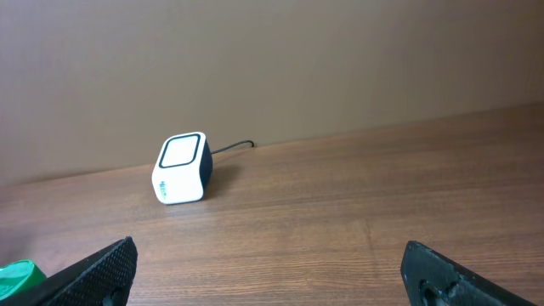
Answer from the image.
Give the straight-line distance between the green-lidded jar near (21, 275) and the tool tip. About 332 mm straight-line.
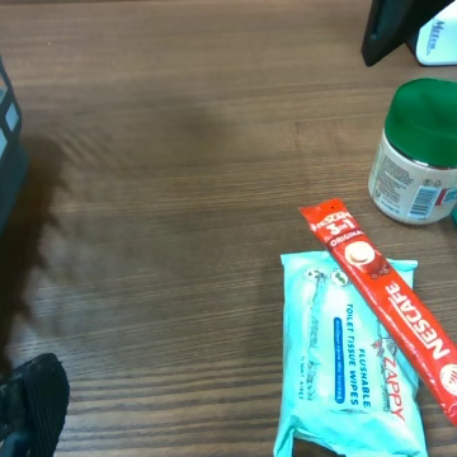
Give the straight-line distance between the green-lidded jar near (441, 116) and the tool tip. About 214 mm straight-line.
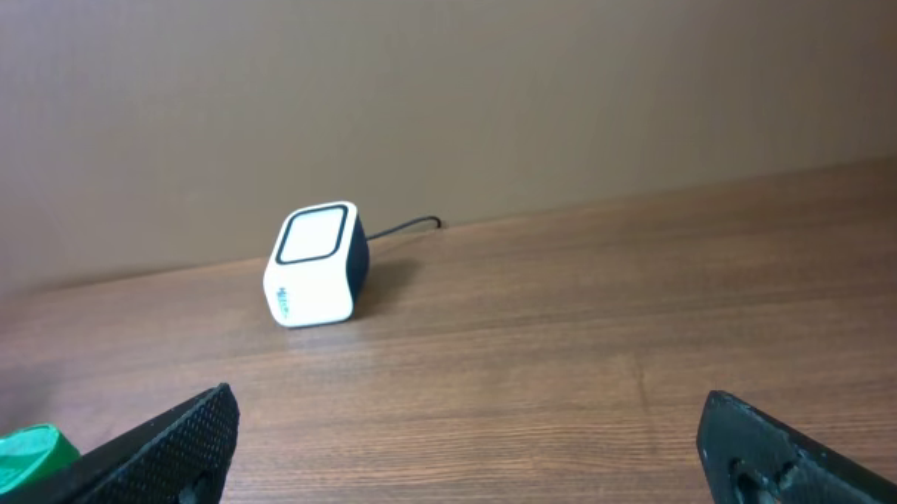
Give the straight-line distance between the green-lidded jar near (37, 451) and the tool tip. About 332 mm straight-line.
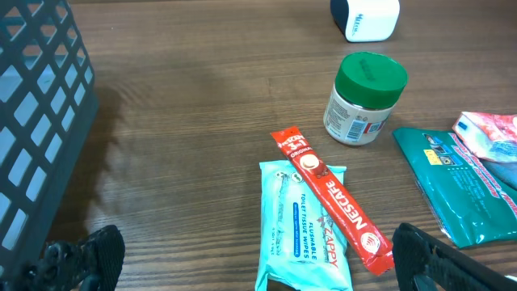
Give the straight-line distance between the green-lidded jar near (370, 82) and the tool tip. About 208 mm straight-line.
